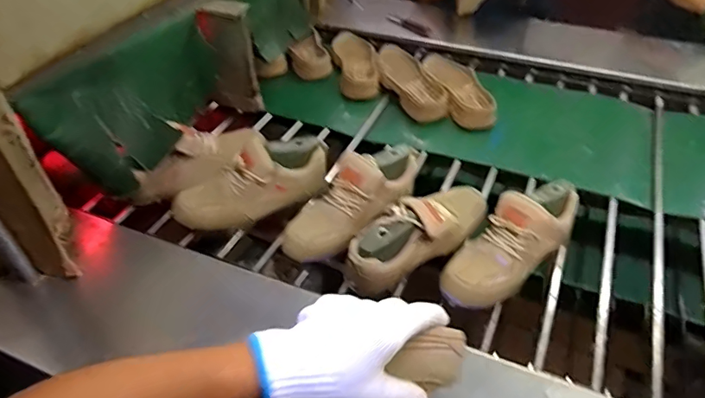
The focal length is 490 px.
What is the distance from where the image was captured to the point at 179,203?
0.779 m

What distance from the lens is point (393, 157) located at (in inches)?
30.74

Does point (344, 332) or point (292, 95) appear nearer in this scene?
point (344, 332)

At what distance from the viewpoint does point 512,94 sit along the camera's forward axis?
109.9 cm

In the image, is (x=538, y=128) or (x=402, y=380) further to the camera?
(x=538, y=128)

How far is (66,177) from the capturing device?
0.858 meters

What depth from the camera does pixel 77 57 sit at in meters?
0.720

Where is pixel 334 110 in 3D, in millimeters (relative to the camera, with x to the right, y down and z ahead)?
(-42, -208, 1151)

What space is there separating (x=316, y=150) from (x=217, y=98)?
291 millimetres

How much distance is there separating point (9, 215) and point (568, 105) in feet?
3.402

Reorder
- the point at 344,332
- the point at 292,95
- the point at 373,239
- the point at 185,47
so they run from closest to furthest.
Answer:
the point at 344,332, the point at 373,239, the point at 185,47, the point at 292,95

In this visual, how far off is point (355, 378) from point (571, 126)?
832mm

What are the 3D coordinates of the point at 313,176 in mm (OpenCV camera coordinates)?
(-68, -40, 850)

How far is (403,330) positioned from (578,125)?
79.8 centimetres

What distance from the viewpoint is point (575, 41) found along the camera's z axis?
1.315 meters

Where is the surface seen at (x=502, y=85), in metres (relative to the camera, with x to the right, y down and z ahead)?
(0.343, -0.260, 1.119)

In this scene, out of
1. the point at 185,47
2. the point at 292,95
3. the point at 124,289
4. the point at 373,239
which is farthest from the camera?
the point at 292,95

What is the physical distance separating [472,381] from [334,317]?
9.91 inches

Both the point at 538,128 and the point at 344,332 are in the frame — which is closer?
the point at 344,332

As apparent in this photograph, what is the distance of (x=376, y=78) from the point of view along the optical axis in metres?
1.105

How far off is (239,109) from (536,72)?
68.8 cm

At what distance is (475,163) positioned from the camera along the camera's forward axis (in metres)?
0.940

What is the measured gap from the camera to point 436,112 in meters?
1.016
